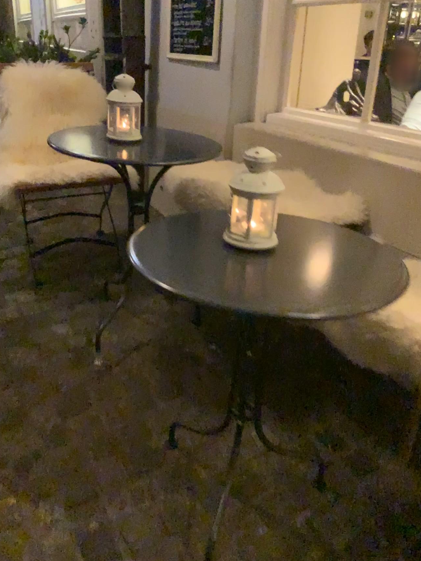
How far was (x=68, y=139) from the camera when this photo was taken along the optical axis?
170 centimetres

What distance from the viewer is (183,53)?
272 centimetres

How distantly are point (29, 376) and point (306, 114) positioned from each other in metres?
1.60

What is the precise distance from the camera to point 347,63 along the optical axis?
2637 millimetres

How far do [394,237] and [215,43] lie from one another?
4.35 feet

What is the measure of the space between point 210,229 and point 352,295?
16.2 inches

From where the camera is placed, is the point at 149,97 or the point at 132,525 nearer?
the point at 132,525

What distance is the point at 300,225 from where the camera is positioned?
1.33m

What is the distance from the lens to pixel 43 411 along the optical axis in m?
1.69

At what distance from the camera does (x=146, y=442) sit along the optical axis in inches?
62.2

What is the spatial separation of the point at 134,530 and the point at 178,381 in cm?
58

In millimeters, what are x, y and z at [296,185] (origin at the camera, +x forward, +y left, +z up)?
(2023, -332, 367)

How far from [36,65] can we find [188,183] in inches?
38.5

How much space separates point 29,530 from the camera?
132cm

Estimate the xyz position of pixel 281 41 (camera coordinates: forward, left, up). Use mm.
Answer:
(2355, -320, 1078)

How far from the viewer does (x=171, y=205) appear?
6.59 feet

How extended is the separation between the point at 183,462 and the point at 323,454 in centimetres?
42

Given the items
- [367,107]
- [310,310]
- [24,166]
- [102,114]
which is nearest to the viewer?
[310,310]

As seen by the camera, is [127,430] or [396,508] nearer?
[396,508]

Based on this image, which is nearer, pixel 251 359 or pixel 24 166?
pixel 251 359

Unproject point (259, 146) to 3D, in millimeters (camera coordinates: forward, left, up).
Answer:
(2273, -213, 584)

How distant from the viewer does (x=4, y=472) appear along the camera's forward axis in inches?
57.7

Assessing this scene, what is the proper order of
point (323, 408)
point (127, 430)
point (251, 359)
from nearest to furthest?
point (251, 359)
point (127, 430)
point (323, 408)
